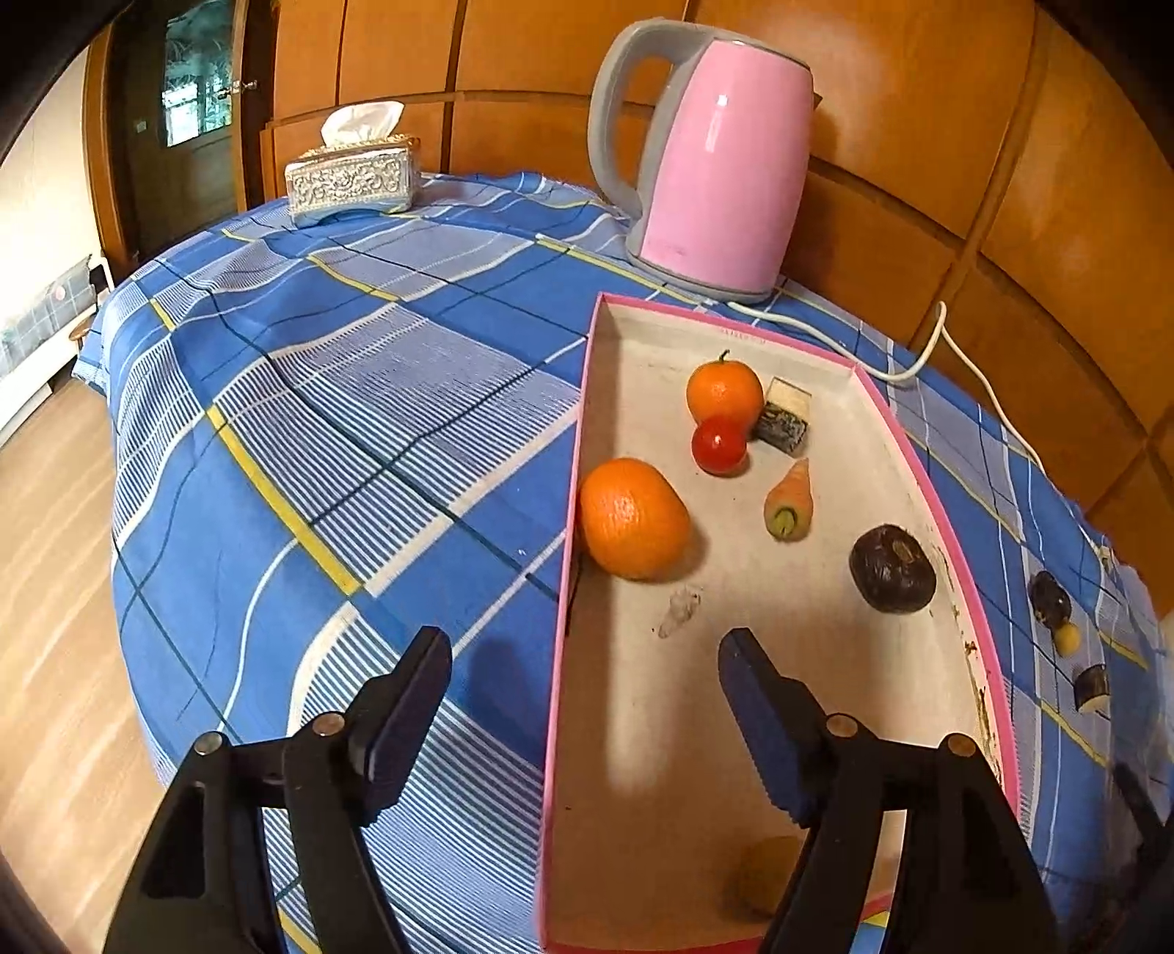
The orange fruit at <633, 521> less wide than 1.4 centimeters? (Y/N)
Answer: N
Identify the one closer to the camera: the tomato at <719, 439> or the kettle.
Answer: the tomato
